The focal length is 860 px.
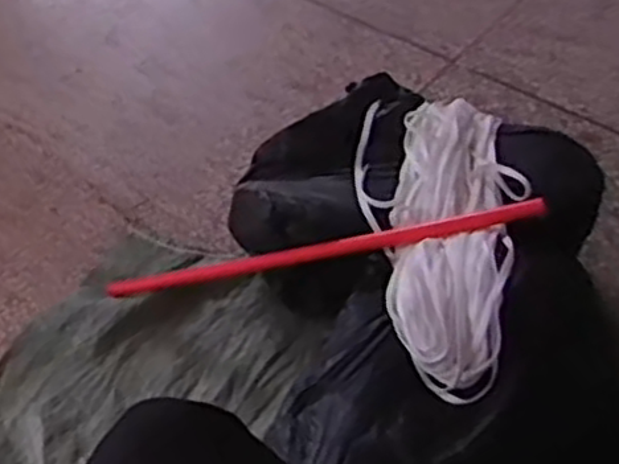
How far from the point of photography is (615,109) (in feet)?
4.955

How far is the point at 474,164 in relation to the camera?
1140mm

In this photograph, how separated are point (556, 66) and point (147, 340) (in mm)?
896

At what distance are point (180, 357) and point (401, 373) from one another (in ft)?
1.191

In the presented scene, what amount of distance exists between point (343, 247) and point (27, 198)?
595 millimetres

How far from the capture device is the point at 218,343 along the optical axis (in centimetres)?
118.7

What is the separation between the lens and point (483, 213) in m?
1.041

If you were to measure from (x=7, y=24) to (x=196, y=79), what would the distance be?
17.79 inches

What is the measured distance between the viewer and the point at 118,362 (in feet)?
3.854

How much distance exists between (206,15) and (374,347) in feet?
3.310

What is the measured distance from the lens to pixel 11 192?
4.587ft

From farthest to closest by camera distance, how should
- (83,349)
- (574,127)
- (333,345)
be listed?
(574,127) → (83,349) → (333,345)

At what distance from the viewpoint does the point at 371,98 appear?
1265 mm

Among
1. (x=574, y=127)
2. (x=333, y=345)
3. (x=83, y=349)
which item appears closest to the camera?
(x=333, y=345)

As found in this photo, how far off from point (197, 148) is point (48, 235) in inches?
11.93

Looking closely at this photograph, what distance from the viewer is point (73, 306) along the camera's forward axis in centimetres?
124.7

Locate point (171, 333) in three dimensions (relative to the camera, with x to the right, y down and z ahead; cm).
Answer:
(-19.3, 14.2, 119.8)

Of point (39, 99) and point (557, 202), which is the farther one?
point (39, 99)

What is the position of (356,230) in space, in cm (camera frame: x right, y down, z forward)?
(5.9, -0.2, 110.8)

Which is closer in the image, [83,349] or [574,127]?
[83,349]

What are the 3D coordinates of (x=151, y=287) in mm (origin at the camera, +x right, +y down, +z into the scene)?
(-228, 80, 1237)

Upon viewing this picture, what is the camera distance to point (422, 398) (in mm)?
928
